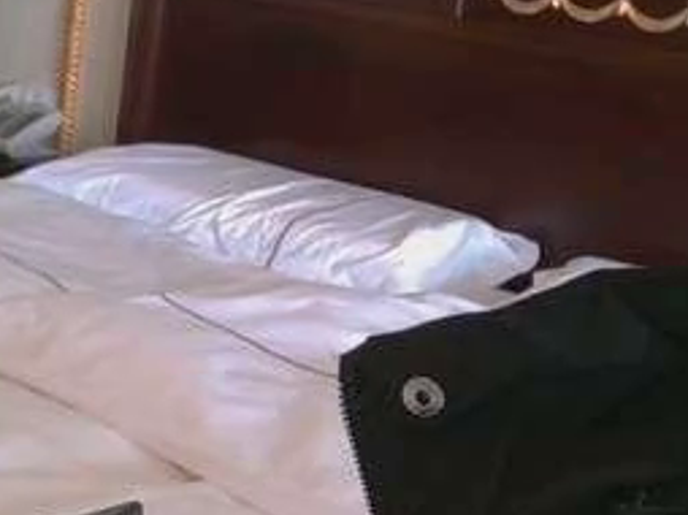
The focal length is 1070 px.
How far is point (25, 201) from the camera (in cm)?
149.2
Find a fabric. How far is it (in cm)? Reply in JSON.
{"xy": [307, 226], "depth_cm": 162.8}
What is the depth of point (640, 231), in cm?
172.0
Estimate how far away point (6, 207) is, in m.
1.45
